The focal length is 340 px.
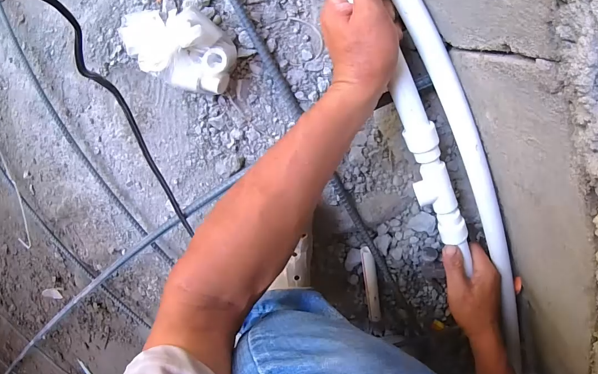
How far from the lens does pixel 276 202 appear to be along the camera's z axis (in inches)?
10.60

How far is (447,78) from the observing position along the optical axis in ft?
0.977

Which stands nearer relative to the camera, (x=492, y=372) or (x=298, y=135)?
(x=298, y=135)

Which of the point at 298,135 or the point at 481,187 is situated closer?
the point at 298,135

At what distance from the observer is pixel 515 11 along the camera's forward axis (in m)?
0.146

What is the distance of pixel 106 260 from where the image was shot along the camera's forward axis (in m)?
0.545

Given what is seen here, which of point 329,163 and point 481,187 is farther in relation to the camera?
point 481,187

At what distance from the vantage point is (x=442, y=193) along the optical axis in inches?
13.61

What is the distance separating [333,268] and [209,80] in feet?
1.147

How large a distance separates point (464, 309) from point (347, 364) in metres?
0.273

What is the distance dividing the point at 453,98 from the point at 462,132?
39 millimetres

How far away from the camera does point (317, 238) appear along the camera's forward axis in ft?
1.728

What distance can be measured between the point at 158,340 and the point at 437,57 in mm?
333

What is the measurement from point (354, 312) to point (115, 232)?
0.447 m

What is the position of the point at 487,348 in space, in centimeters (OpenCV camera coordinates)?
(22.1, 19.1, 33.1)

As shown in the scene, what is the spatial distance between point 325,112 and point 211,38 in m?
0.171

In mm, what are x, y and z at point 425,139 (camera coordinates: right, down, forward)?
(124, -50, 324)

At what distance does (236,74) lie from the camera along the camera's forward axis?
0.392 m

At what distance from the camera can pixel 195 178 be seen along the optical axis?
0.460m

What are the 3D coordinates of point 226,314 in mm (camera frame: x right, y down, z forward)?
(-61, 98, 256)

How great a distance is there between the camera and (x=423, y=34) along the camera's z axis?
0.282 meters
